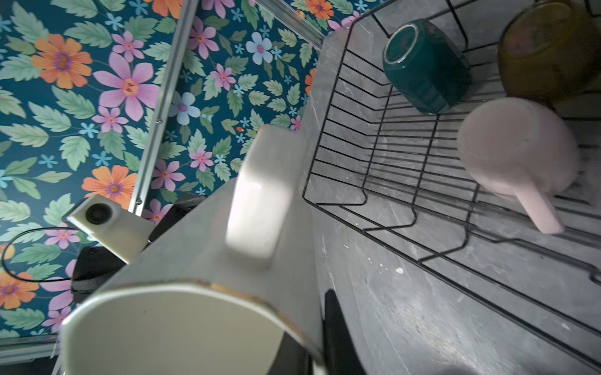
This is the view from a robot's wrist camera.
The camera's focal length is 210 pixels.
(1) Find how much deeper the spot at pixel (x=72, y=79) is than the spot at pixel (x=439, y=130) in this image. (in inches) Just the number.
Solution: 5.9
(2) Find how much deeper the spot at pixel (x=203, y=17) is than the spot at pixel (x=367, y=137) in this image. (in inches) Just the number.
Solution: 5.1
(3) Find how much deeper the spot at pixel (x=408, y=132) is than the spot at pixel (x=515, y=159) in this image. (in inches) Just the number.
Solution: 8.8
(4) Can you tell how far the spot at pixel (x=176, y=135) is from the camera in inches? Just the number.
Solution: 24.3
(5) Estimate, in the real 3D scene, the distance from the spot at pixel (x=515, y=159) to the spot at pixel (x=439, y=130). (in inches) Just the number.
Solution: 7.7
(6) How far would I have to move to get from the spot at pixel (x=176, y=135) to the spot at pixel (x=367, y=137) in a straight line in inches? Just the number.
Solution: 21.5
